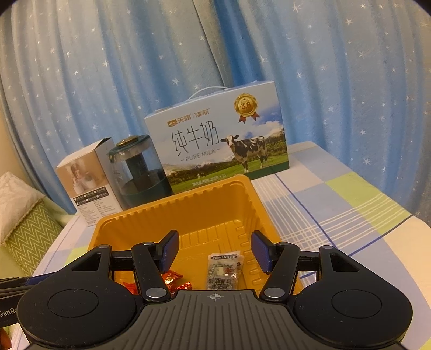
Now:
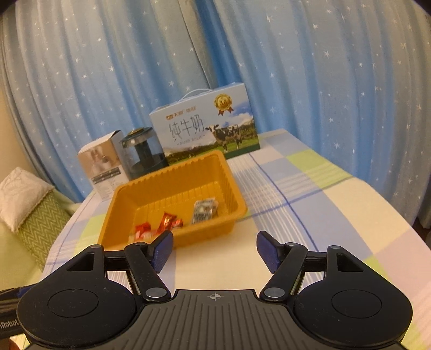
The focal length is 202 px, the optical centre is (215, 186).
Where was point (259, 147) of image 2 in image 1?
[287, 166]
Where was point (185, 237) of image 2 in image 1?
hidden
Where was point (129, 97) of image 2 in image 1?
[126, 97]
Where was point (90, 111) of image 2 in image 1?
[81, 113]
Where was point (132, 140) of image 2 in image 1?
[122, 153]
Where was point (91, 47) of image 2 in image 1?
[84, 39]
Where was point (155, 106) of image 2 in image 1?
[155, 108]
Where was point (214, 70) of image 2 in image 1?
[230, 65]
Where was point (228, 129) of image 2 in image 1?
[251, 142]
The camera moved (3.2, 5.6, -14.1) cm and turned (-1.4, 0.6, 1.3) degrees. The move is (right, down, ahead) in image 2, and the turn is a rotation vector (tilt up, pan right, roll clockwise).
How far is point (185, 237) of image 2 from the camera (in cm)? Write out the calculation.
Match in image 1: hidden, so can't triangulate
Depth ≈ 32.4 cm
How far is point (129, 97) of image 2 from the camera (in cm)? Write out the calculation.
Match in image 1: (126, 97)
Lens distortion: too large to triangulate
Depth ≈ 77.5 cm
